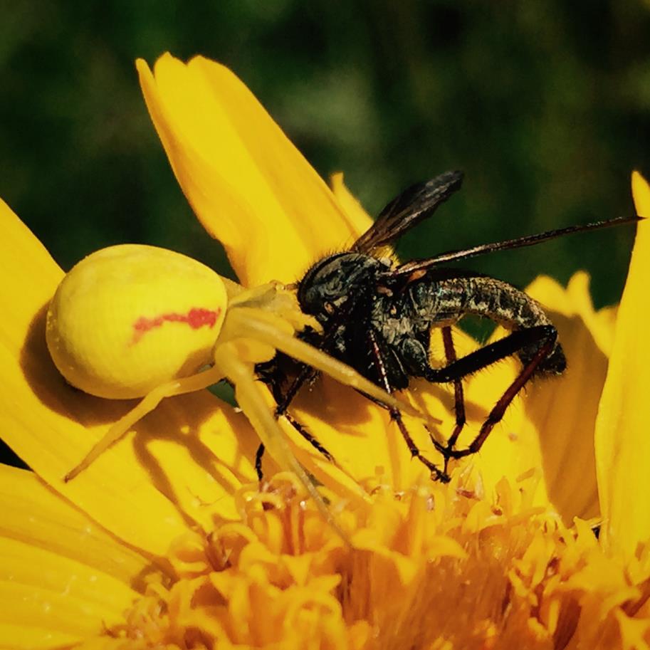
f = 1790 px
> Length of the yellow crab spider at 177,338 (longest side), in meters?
0.016 m
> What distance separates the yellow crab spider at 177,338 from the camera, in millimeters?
75 mm
